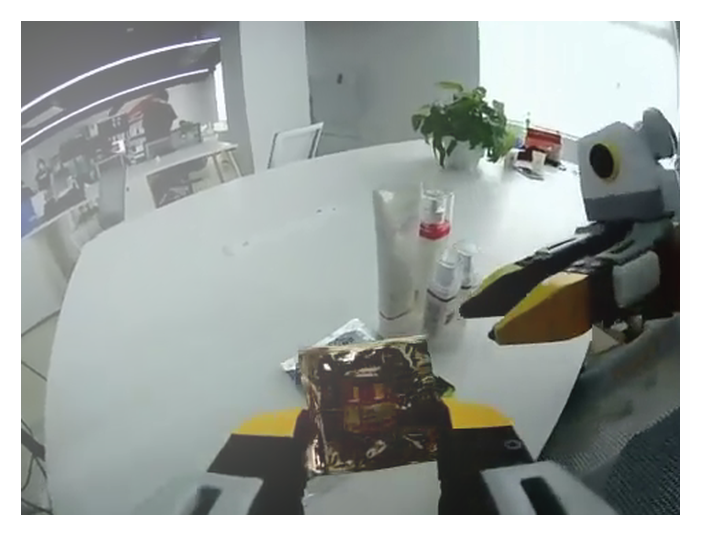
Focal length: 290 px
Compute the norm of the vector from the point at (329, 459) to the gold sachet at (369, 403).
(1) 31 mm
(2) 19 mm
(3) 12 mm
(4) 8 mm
(1)
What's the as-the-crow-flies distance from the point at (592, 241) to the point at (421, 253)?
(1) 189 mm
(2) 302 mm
(1)
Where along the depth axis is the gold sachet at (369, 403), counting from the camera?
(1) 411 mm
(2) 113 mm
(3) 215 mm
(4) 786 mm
(2)
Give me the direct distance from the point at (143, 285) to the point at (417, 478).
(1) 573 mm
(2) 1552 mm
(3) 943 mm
(1)
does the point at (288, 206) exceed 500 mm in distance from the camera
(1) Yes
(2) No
(1)
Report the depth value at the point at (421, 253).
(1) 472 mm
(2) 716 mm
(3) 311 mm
(3)
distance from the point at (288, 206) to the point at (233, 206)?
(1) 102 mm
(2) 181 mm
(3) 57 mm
(2)
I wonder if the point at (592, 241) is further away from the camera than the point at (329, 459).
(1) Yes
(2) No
(1)
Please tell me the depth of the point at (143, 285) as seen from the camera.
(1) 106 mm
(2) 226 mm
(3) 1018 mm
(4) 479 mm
(4)
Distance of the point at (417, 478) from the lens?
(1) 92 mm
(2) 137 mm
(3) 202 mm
(3)
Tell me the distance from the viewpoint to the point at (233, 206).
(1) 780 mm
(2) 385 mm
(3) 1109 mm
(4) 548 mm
(1)
